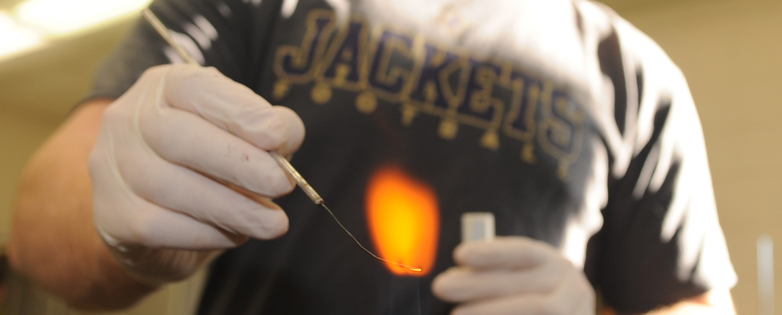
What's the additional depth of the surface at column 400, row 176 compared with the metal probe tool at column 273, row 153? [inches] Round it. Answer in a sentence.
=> From the viewpoint, the surface at column 400, row 176 is farther than the metal probe tool at column 273, row 153 by approximately 5 inches.
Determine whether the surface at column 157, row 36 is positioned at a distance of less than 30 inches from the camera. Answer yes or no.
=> Yes
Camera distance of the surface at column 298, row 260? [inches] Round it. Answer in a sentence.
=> Measured from the camera, the surface at column 298, row 260 is 17 inches away.
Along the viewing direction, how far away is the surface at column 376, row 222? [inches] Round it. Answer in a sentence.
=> Measured from the camera, the surface at column 376, row 222 is 17 inches away.
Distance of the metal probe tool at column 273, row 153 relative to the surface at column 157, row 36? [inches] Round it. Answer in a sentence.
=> A string stretched from the surface at column 157, row 36 to the metal probe tool at column 273, row 153 would measure 7 inches.
